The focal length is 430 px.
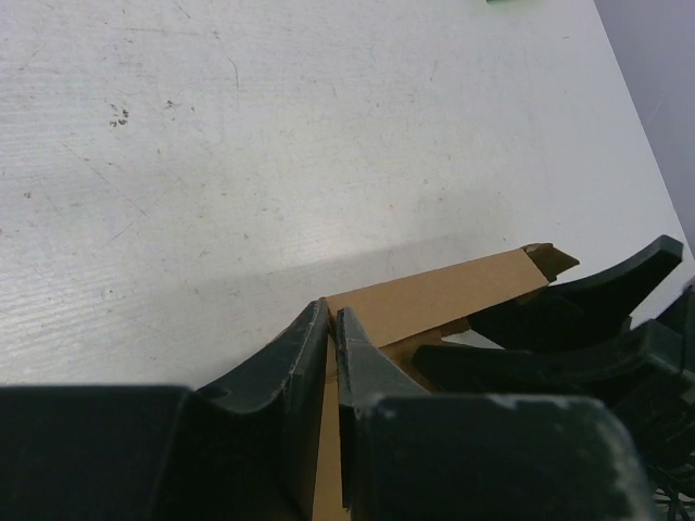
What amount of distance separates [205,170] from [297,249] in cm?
6.4

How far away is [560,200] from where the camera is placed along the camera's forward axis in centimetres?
40.6

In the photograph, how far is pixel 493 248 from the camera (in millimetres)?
335

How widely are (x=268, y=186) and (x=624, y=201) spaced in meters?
0.436

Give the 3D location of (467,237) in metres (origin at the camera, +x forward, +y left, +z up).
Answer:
(0.321, -0.092, 0.021)

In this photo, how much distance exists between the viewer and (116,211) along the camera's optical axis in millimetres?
195

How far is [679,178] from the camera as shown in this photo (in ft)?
1.927

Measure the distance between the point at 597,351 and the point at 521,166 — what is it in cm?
25.5

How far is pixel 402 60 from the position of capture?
32.8 cm

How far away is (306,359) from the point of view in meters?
0.102

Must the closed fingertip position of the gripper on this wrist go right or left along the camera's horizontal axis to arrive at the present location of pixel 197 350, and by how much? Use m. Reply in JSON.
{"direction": "left", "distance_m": 0.065}

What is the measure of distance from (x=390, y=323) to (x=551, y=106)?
0.388 m

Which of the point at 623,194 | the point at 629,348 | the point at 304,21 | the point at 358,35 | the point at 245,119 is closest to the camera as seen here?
the point at 629,348

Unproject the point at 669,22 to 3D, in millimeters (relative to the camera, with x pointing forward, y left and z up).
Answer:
(562, -431, 323)

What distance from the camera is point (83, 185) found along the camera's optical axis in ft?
0.625

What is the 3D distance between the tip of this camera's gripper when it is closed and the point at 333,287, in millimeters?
100

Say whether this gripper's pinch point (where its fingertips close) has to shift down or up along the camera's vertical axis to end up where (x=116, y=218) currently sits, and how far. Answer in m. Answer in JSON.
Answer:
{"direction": "up", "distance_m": 0.039}

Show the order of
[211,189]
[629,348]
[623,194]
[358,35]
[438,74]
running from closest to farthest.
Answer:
[629,348] → [211,189] → [358,35] → [438,74] → [623,194]

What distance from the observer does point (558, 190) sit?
0.409 meters

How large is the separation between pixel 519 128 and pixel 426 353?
0.882 feet

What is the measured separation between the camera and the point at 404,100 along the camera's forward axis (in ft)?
1.048

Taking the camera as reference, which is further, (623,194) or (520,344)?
(623,194)

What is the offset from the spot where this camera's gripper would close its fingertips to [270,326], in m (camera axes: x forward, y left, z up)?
(0.073, 0.034, -0.015)

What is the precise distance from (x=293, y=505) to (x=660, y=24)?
750mm

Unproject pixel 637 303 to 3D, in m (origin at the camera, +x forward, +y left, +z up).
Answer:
(0.213, -0.148, -0.019)

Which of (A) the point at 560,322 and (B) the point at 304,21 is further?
(B) the point at 304,21

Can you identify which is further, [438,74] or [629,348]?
[438,74]
